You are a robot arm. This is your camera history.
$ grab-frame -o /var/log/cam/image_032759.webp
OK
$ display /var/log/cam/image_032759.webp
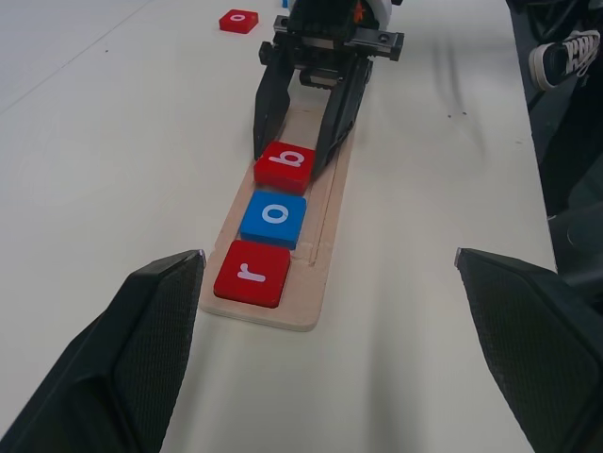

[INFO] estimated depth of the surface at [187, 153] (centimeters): 24.5
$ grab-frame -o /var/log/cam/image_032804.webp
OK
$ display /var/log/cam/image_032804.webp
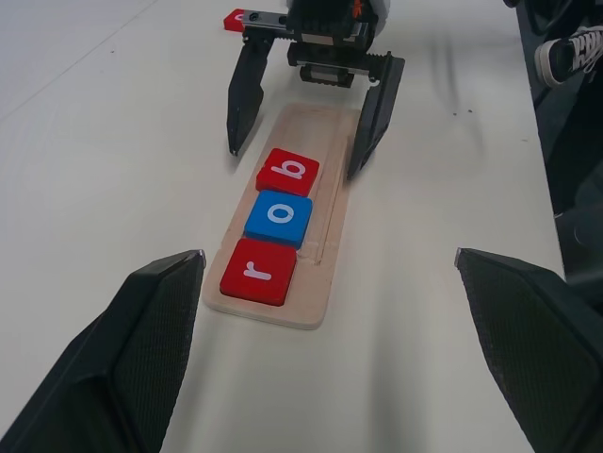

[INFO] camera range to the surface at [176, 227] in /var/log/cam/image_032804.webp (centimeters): 20.8
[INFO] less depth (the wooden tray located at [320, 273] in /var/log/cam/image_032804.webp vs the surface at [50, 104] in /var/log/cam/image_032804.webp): wooden tray located at [320, 273] in /var/log/cam/image_032804.webp
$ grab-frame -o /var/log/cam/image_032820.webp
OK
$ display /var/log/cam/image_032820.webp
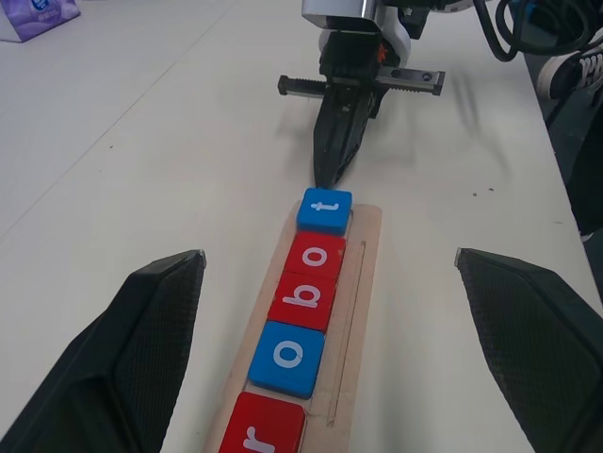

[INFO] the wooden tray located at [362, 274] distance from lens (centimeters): 21.0
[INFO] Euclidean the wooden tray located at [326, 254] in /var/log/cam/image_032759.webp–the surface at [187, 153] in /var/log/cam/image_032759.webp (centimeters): 12.1
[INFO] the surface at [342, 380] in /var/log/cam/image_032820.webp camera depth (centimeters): 17.0
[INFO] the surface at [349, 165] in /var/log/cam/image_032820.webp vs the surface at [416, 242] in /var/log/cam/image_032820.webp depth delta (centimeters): 5.3
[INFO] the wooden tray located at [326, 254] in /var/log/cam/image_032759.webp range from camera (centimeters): 18.9
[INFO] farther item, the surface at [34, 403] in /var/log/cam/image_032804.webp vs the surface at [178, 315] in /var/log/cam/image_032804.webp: surface at [178, 315] in /var/log/cam/image_032804.webp
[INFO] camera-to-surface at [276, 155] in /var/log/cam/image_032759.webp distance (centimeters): 21.6
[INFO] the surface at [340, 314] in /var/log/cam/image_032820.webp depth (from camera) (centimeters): 19.4
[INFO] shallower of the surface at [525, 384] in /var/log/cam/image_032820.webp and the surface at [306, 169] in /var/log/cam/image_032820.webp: surface at [525, 384] in /var/log/cam/image_032820.webp
